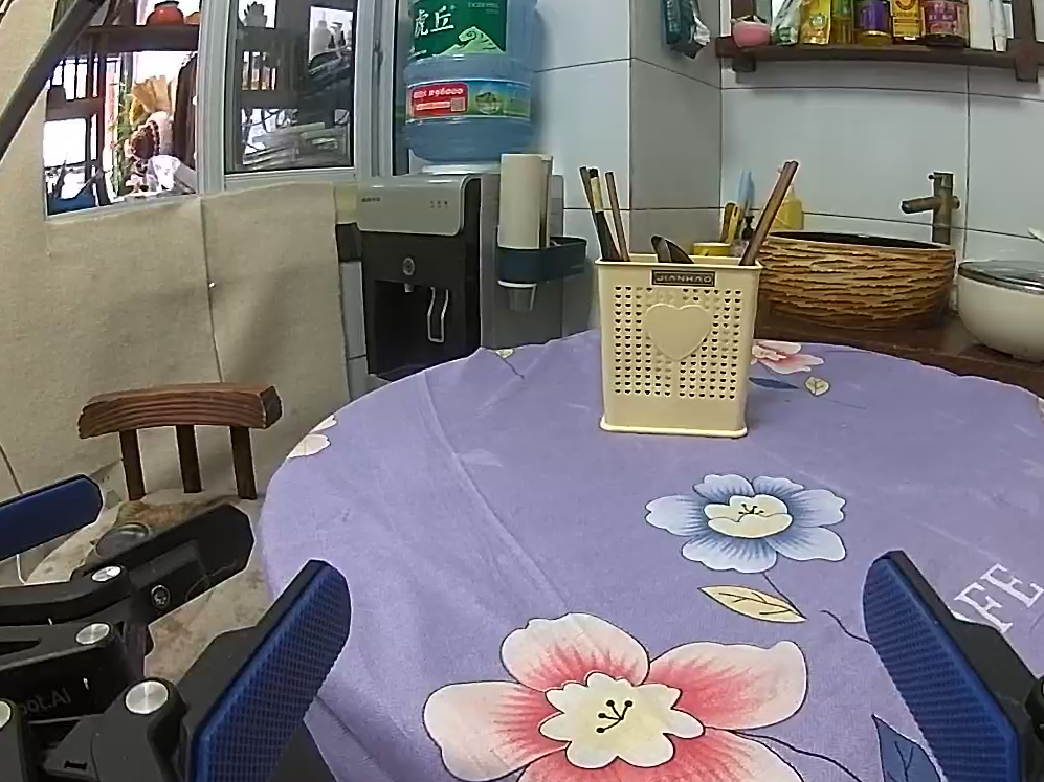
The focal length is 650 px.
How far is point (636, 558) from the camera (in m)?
0.383
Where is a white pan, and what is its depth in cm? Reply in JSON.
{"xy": [1030, 311], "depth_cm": 78.7}
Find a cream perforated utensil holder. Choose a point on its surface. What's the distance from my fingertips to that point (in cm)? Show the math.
Where the fingertips would meet: at (614, 555), depth ~ 12.9 cm
Cream perforated utensil holder: at (675, 326), depth ~ 55.4 cm
Forward = object depth - fingertip depth = 55.4 - 12.9 = 42.5 cm
Right of the fingertips ~ 5.7 cm
Down from the fingertips ~ -8.1 cm
Total distance = sqrt(forward**2 + right**2 + down**2) = sqrt(42.5**2 + 5.7**2 + (-8.1)**2) = 43.6 cm
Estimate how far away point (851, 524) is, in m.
0.409
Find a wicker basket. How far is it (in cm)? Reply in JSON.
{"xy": [816, 278], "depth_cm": 101.2}
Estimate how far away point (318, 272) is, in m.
1.203
